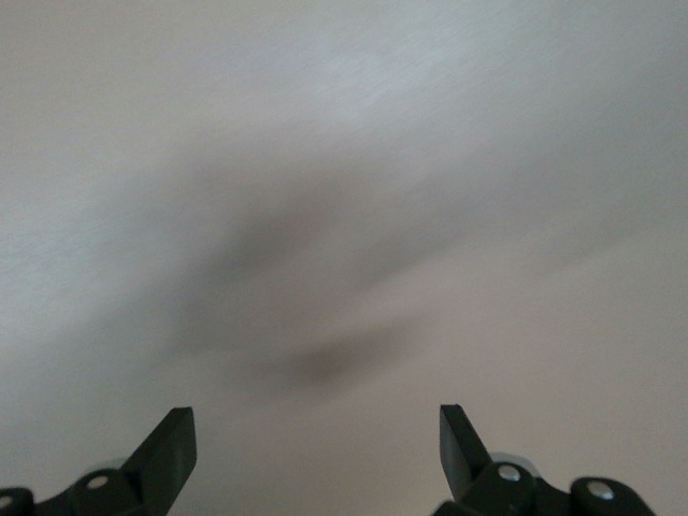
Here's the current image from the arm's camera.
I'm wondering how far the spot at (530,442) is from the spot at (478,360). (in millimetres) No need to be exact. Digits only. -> 76
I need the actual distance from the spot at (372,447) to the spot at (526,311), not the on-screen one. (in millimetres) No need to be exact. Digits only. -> 133
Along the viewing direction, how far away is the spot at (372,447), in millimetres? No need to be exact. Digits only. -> 275
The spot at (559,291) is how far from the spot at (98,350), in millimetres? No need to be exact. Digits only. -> 277
